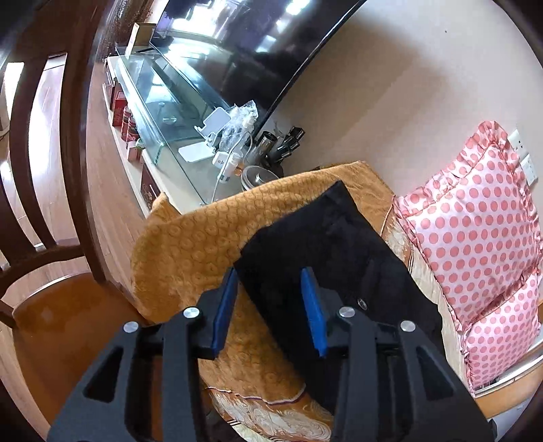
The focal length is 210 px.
camera-to-point at <380, 106> minus camera-to-point at <196, 284>? -> Roughly 0.364 m
Please compute the straight-line distance between the point at <277, 122> and the point at <388, 282>. -> Roughly 0.688 m
Which of these is closer to the viewer: the large TV located at <258, 44> or the point at <263, 347>? -> The point at <263, 347>
Locate an orange patterned cover and estimate the distance from the camera (meters). -> <204, 238>, 0.154 m
